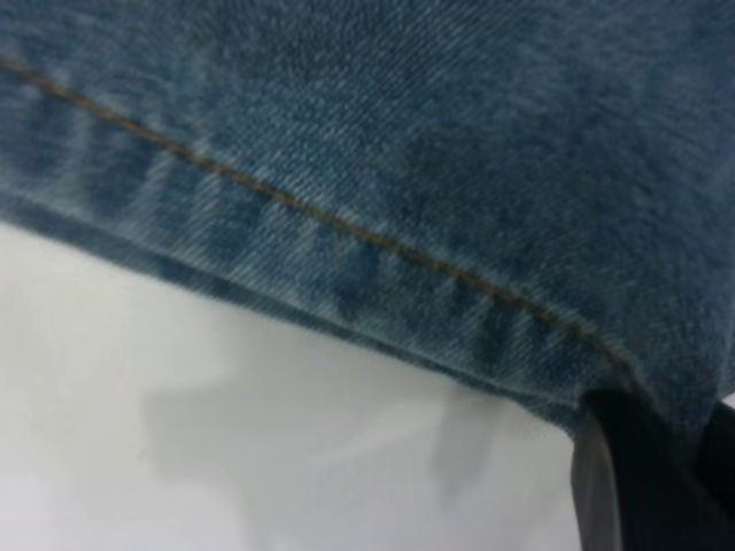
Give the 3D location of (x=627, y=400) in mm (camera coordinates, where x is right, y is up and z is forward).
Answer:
(43, -20, 120)

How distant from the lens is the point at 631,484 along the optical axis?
0.312 feet

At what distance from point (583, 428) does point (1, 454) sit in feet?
0.381

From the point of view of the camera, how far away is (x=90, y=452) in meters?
0.146

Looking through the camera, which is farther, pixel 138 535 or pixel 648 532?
pixel 138 535

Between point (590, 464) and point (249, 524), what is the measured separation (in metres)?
0.073

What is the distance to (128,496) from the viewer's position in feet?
0.487

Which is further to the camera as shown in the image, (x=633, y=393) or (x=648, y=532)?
(x=633, y=393)

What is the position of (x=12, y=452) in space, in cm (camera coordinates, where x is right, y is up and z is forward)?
(-7.5, -3.5, 14.7)

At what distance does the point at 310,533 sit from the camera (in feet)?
0.493

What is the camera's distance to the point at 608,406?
119 mm

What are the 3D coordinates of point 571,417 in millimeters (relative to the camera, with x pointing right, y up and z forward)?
(36, -25, 131)

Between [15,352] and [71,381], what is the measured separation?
0.012 m

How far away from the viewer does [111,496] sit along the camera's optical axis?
149 millimetres

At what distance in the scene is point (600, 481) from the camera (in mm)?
110

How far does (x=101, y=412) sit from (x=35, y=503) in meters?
0.028

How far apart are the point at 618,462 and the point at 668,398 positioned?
0.025 meters

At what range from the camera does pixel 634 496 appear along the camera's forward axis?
0.303 ft

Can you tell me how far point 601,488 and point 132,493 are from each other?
0.095 meters

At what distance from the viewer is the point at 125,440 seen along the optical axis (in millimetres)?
145
